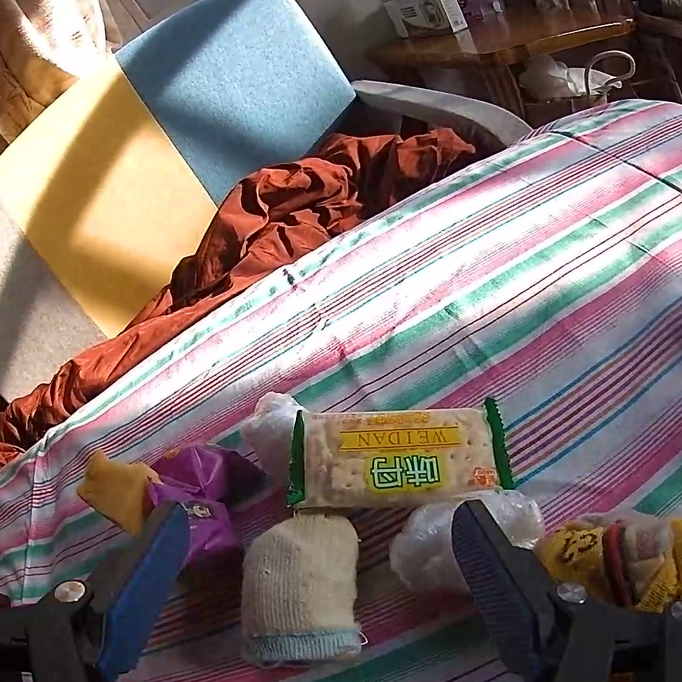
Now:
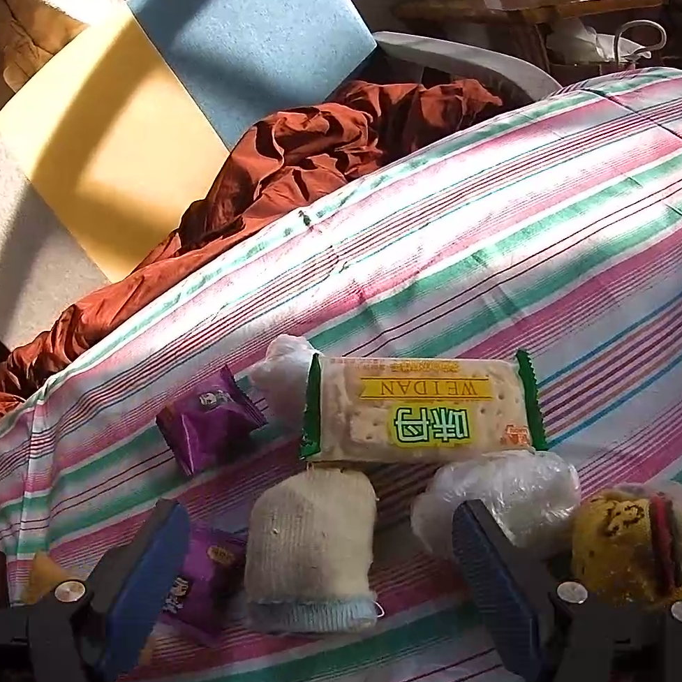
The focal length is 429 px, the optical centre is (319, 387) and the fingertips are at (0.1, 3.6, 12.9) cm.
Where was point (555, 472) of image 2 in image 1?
[518, 508]
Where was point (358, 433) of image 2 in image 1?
[338, 481]
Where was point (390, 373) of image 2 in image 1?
[366, 426]
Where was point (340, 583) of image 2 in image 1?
[327, 617]
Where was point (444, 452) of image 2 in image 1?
[417, 496]
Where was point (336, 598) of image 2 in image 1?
[323, 630]
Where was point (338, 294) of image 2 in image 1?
[321, 351]
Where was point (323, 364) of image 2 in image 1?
[306, 420]
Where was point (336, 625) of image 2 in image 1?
[324, 653]
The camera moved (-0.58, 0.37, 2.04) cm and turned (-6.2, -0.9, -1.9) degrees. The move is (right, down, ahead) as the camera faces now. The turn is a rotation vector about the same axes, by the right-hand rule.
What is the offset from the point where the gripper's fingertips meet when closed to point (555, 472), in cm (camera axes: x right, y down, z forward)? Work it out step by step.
Same point in image 1: (518, 508)
Lens distortion: too large to triangulate
Depth by eye ≈ 14.1 cm
Right of the camera ≈ 8.8 cm
Down from the camera ≈ 3.2 cm
From the fingertips = (right, down, depth) - fingertips = (8.8, 3.2, 14.1) - (0.1, 3.6, 12.9) = (8.7, -0.4, 1.2) cm
If I closed now, would that point be between the fingertips? no
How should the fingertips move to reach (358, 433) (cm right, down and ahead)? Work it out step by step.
Same point in image 1: (338, 481)
Lens distortion: small
Without the rotation = (338, 481) rotated by (6.2, 0.9, 1.9) degrees = (342, 434)
Shift in x = 342 - 358 = -16 px
Pixels from centre = 342 - 319 = 23 px
Depth = (focal length · move right - pixels from centre · move ahead) / shift = (429 · (-0.58) - 23 · 2.04) / (-16) = (-248.82 - 46.92) / (-16) = -295.74 / (-16) = 18.5 cm
Right of the camera = (x - centre x) · depth / focal length = (358 - 319) · 18.5 / 429 = 1.7 cm
Down from the camera = (y - centre y) · depth / focal length = (433 - 387) · 18.5 / 429 = 2.0 cm
From the fingertips = (right, down, depth) - fingertips = (1.7, 2.0, 18.5) - (0.1, 3.6, 12.9) = (1.6, -1.6, 5.6) cm
If I closed now, would that point be between the fingertips? no
